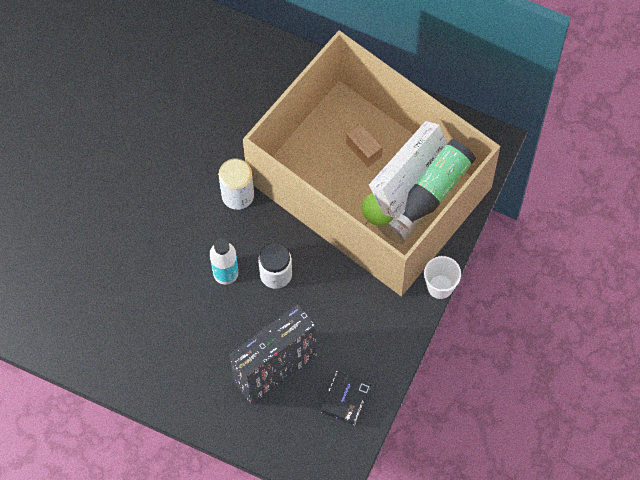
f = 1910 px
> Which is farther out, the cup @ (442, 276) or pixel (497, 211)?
pixel (497, 211)
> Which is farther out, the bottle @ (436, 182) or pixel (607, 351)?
pixel (607, 351)
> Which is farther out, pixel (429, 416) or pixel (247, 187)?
pixel (429, 416)
